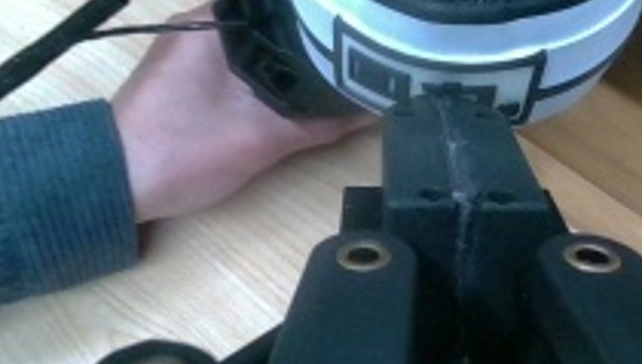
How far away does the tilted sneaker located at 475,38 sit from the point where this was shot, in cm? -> 13.3cm
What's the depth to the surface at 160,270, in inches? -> 12.7in
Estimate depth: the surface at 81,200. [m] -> 0.269m
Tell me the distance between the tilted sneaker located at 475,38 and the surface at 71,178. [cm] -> 18.8cm
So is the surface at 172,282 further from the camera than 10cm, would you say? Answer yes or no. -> yes
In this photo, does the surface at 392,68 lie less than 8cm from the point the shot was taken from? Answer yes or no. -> no
